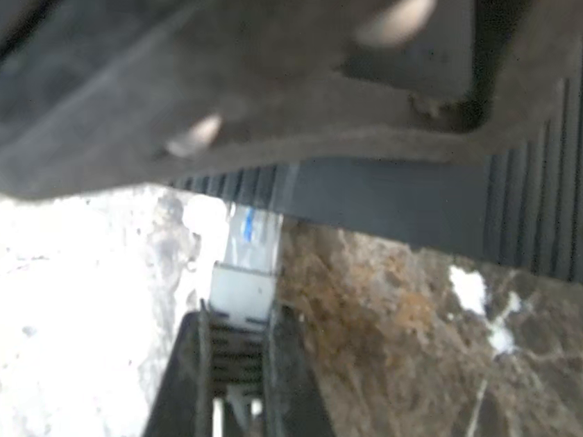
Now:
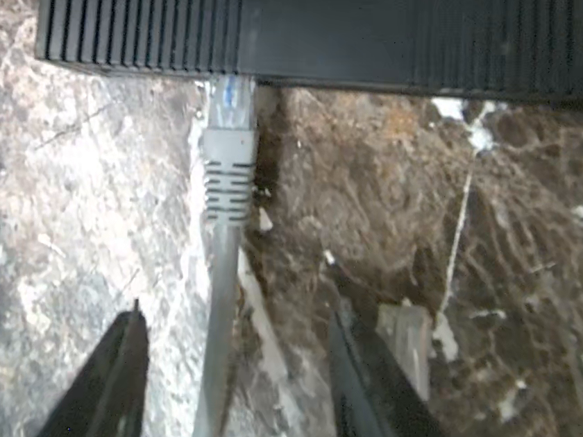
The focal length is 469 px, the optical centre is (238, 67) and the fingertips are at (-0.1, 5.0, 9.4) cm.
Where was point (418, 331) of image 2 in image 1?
out of view
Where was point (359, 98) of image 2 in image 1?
[375, 274]
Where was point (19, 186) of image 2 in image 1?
out of view
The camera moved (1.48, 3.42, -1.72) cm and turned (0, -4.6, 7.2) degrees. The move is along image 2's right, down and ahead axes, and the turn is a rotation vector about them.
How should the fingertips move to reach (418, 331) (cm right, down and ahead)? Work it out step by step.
Same point in image 1: out of view, so can't triangulate
Depth by eye ≈ 11.3 cm
Right of the camera ≈ 4.4 cm
Down from the camera ≈ 6.0 cm
From the fingertips = (right, down, depth) - fingertips = (4.4, 6.0, 11.3) - (-0.1, 5.0, 9.4) = (4.5, 1.0, 1.9) cm
If I closed now, would that point be between the fingertips? maybe
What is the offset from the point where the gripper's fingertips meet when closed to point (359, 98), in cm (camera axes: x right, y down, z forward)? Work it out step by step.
Same point in image 1: (375, 274)
Lens distortion: small
Without the rotation = (375, 274) rotated by (0, 4.6, -7.2) degrees = (443, 258)
Disparity in y = 258 - 98 = 160 px
Pixels from centre = 258 - 67 = 191 px
Depth = (focal length * move down - pixels from centre * move ahead) / disparity = (469 * 3.42 - 191 * (-1.72)) / 160 = (1603.98 - (-328.52)) / 160 = 1932.5 / 160 = 12.1 cm
Right of the camera = (x - centre x) * depth / focal length = (359 - 238) * 12.1 / 469 = 3.1 cm
Down from the camera = (y - centre y) * depth / focal length = (98 - 67) * 12.1 / 469 = 0.8 cm
From the fingertips = (right, down, depth) - fingertips = (3.1, 0.8, 12.1) - (-0.1, 5.0, 9.4) = (3.2, -4.2, 2.7) cm
If I closed now, would that point be between the fingertips? no
